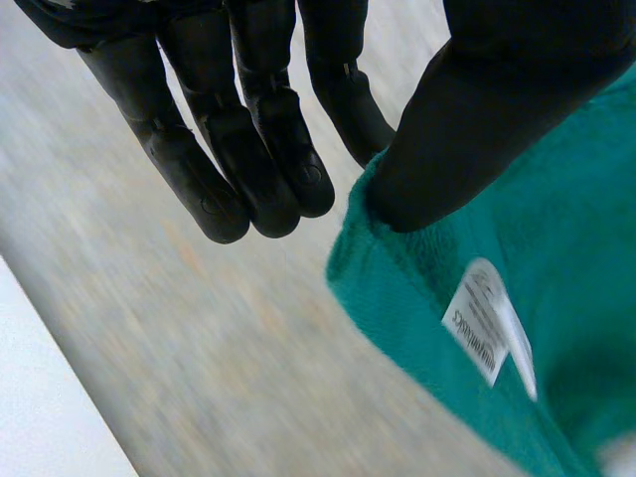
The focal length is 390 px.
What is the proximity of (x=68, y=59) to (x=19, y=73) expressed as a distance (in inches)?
3.18

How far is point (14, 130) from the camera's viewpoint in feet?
1.98

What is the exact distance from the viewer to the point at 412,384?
21.26 inches

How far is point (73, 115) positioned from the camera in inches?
23.77

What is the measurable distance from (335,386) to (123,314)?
320 millimetres

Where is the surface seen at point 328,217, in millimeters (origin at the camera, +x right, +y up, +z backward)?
(14, 36, -571)

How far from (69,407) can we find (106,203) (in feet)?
0.94

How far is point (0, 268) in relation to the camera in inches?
22.10

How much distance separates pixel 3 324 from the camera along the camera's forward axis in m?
0.51

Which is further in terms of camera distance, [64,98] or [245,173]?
[64,98]

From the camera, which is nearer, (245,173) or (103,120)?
(245,173)

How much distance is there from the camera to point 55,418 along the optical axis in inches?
19.12

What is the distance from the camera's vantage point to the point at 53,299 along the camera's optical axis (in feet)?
1.86

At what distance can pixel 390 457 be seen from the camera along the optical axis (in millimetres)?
525

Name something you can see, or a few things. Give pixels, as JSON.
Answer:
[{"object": "white label", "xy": [487, 333]}]

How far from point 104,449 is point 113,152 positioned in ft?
1.39

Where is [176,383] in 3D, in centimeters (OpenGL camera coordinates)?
(-20.0, -19.9, -54.6)
